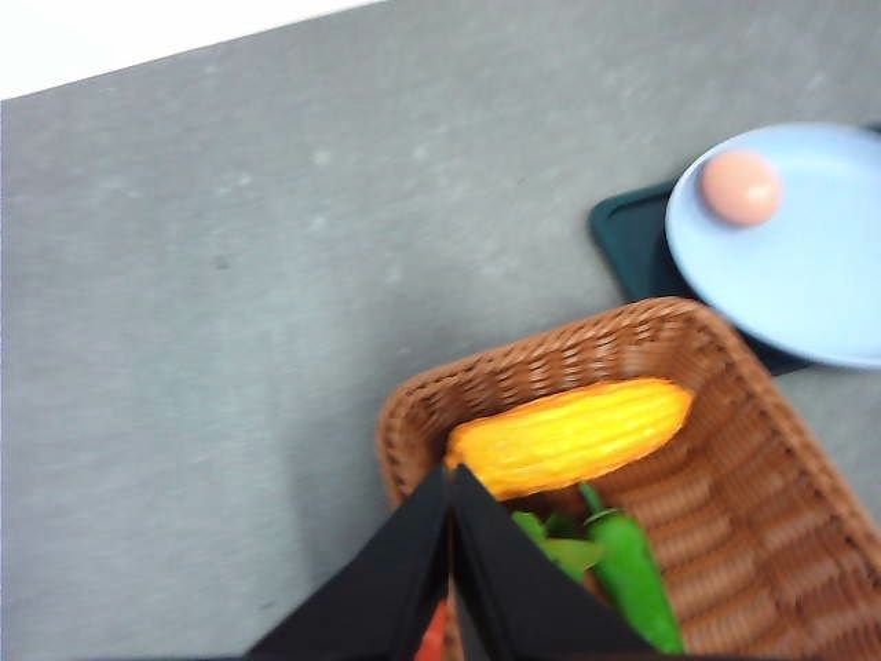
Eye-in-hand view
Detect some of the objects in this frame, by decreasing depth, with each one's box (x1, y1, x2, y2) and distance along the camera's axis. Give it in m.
- dark green tray: [589, 180, 808, 375], 0.465 m
- light blue plate: [666, 123, 881, 368], 0.425 m
- brown basket: [377, 297, 881, 661], 0.320 m
- yellow toy corn: [445, 377, 692, 500], 0.318 m
- green toy vegetable: [580, 483, 684, 653], 0.293 m

